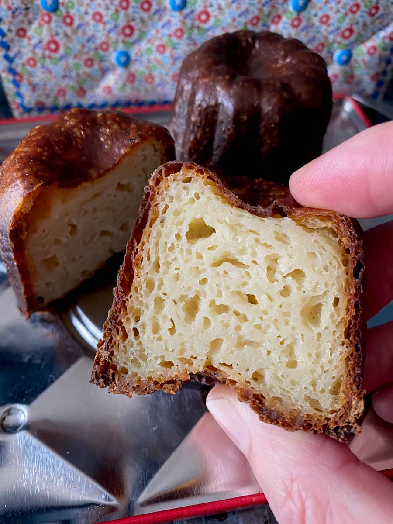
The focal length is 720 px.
The z-distance from the camera to the canelé cut in half at pixel 240,300 is 146 mm.
The camera is separated from pixel 315,87 by 195 mm.
Out of pixel 316,325 and pixel 133,191, the one further from the camera is pixel 133,191.
Between the whole dark canelé at pixel 251,105 and pixel 287,365, the one that comes first in depth is pixel 287,365.
The segment joining the whole dark canelé at pixel 251,105 and the canelé cut in half at pixel 240,300 has a length of 67 mm.
Straight-line distance, pixel 315,87 to pixel 316,325: 79 mm.
